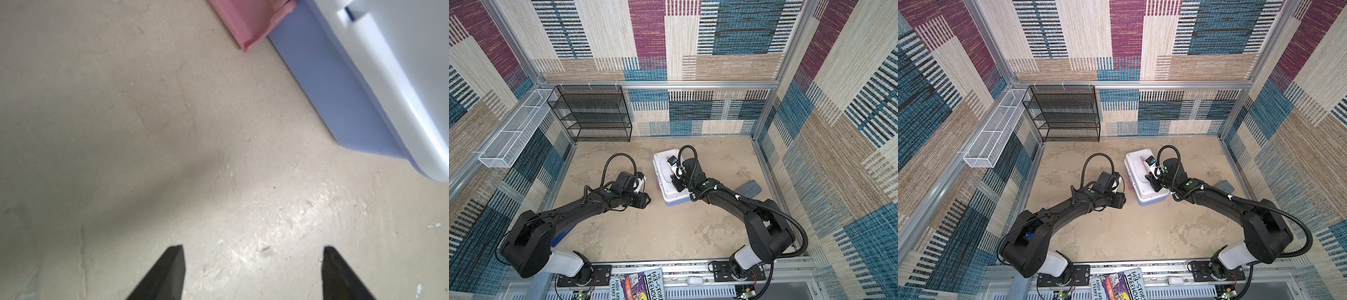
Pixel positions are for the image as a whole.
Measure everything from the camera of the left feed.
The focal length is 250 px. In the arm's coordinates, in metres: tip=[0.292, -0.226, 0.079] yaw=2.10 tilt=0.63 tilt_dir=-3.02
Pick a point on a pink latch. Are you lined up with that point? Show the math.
Pink latch: pixel (244, 5)
Spot straight below the gripper: (220, 217)
Offset right in the image ≈ 0.008 m
Offset up in the image ≈ 0.117 m
Image right, in the arm's axes = (cos(yaw), sin(yaw)) = (cos(2.10), sin(2.10)) = (-0.505, 0.863)
Image up, in the arm's axes = (-sin(yaw), cos(yaw)) = (-0.863, -0.505)
Move = offset right × image right + offset up × image up = 0.008 × (-0.505, 0.863) + 0.117 × (-0.863, -0.505) = (-0.105, -0.052) m
Target = tip + move = (0.292, -0.226) + (-0.105, -0.052) = (0.187, -0.278) m
Distance to move = √((-0.105)² + (-0.052)²) = 0.117 m
Lined up (within 0.02 m)? 0.117 ≥ 0.02, so no
